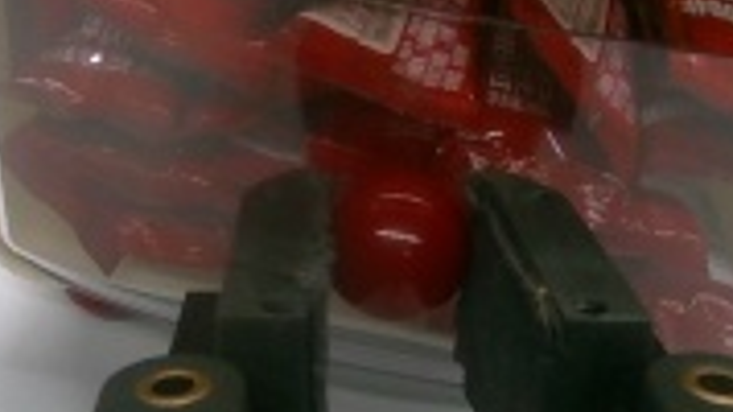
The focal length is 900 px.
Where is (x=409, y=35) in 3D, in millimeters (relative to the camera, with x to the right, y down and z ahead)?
(4, -18, 95)

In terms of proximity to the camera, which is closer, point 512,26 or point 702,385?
point 702,385

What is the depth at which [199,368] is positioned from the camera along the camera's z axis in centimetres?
7.0

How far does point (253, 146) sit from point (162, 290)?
0.032 metres

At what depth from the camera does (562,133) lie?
0.323ft

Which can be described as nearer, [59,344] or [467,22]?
[467,22]

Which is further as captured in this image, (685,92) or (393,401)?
(393,401)

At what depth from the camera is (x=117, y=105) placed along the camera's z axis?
0.335 feet

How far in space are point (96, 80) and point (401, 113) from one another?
3.5cm

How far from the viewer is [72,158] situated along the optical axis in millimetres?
109

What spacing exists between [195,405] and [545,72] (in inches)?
2.06

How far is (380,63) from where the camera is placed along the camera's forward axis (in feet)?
0.307

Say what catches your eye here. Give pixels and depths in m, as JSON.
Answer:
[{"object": "round red knob", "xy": [393, 241], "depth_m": 0.085}]

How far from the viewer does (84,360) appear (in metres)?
0.155

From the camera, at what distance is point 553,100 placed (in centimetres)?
9.7

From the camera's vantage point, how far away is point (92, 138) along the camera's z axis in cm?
10.6

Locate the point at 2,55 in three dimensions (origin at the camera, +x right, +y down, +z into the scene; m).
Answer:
(-0.042, -0.017, 0.100)
